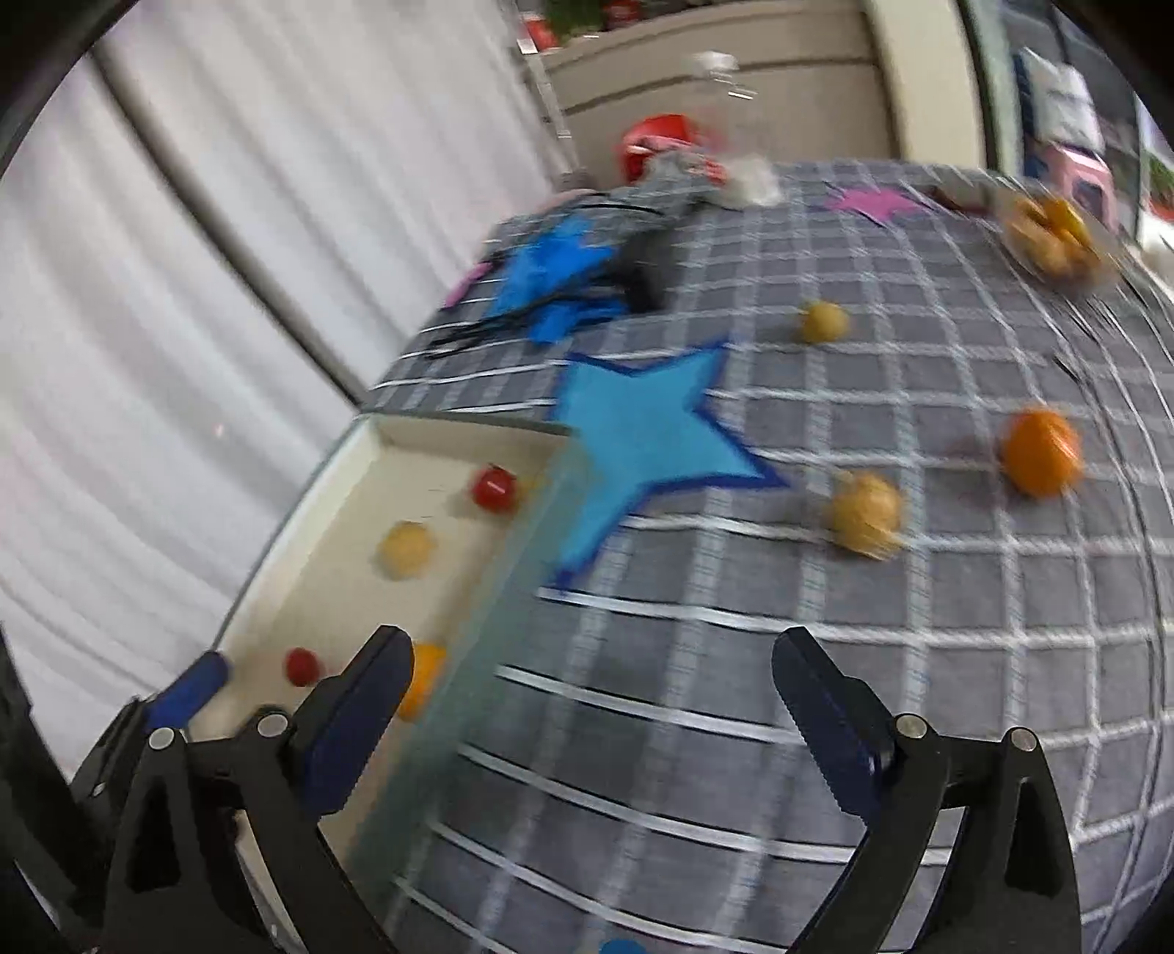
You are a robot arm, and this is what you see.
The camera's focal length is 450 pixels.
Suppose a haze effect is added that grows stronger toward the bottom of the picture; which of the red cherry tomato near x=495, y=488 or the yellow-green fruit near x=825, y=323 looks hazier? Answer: the red cherry tomato
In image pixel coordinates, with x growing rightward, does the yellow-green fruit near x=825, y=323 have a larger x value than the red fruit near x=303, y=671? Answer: yes
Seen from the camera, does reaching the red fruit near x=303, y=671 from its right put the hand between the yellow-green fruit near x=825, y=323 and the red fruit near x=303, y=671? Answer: yes
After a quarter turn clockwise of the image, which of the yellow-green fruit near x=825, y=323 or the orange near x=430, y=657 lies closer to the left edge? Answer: the orange
